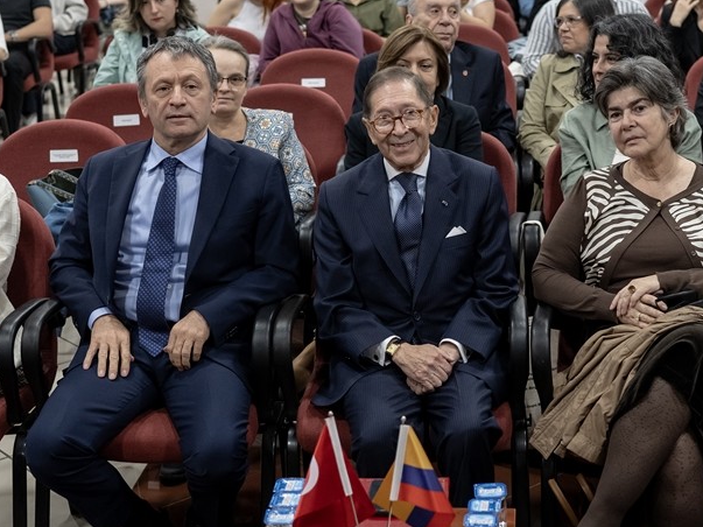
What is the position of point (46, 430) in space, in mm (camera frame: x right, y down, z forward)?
(-713, 390, 2930)

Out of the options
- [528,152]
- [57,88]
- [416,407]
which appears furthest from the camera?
[57,88]

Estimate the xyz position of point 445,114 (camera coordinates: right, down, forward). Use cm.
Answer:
(30, -47, 391)

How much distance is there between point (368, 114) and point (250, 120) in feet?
2.63

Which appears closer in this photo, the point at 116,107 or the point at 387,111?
the point at 387,111

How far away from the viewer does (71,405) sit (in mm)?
2965

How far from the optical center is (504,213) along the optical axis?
123 inches

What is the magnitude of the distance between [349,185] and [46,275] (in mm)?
878

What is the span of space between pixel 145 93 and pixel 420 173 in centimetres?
75

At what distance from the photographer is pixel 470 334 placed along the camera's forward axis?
118 inches

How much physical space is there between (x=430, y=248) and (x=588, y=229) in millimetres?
402

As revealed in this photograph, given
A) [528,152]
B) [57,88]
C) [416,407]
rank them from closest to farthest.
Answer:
[416,407] → [528,152] → [57,88]

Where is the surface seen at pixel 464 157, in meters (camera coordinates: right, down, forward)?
(0.29, -0.27, 3.13)

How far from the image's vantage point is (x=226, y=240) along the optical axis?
10.4ft

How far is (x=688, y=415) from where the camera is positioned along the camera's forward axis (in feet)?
8.77

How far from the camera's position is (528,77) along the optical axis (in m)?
5.74

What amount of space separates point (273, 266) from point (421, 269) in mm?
413

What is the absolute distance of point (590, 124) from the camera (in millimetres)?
3734

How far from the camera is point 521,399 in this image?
2.93m

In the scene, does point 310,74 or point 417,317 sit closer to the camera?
point 417,317

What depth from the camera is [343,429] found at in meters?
2.95

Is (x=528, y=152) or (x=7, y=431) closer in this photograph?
(x=7, y=431)

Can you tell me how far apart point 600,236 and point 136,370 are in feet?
3.93
